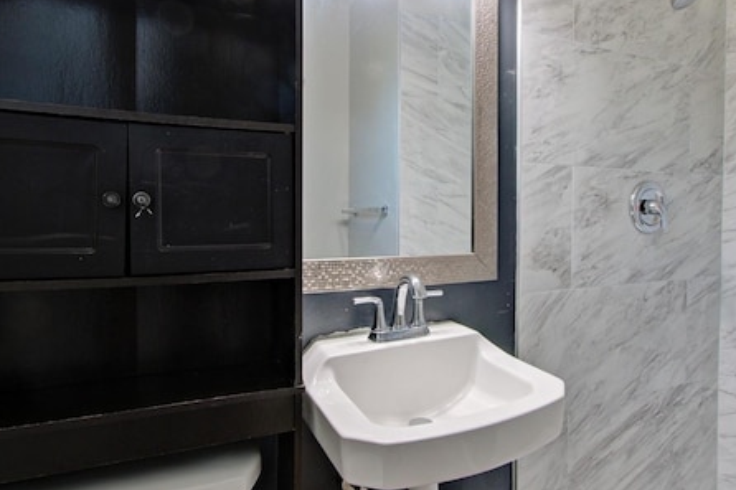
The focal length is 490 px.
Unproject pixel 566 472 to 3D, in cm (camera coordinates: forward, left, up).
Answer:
(152, -63, -71)

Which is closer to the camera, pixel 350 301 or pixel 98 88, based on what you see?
pixel 98 88

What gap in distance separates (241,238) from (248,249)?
1.0 inches

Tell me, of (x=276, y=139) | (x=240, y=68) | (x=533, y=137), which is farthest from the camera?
(x=533, y=137)

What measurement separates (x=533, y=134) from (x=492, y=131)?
143 millimetres

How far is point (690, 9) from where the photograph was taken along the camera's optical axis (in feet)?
5.18

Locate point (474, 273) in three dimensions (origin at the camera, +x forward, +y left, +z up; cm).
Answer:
(136, -30, -8)

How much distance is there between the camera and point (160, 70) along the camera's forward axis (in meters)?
1.07

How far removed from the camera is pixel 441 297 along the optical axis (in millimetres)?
1344

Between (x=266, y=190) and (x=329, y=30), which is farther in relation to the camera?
(x=329, y=30)

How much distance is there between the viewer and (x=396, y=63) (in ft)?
4.25

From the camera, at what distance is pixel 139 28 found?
41.3 inches

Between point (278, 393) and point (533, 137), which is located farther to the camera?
point (533, 137)

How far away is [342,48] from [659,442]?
1677 millimetres

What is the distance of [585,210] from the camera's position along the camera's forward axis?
1.47 meters

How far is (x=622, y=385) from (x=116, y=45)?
1.71 m

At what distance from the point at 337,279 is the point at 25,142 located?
66cm

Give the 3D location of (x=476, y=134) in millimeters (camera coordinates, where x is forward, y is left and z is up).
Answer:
(1326, -304, 309)

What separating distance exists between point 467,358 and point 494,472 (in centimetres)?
41

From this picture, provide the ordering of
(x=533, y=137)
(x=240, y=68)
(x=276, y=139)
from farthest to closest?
(x=533, y=137), (x=240, y=68), (x=276, y=139)

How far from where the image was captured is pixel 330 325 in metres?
1.24

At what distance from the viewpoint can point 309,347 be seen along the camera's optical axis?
1.20 meters

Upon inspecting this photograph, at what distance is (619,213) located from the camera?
4.99 ft
